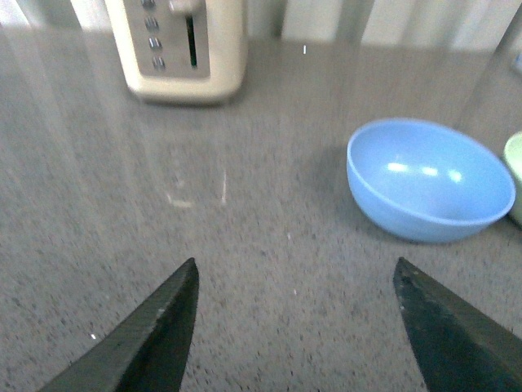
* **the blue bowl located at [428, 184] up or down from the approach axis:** Down
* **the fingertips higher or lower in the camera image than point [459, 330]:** Higher
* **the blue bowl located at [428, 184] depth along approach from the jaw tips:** 20.9cm
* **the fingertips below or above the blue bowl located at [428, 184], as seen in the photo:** Below
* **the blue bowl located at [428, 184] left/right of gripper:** Right
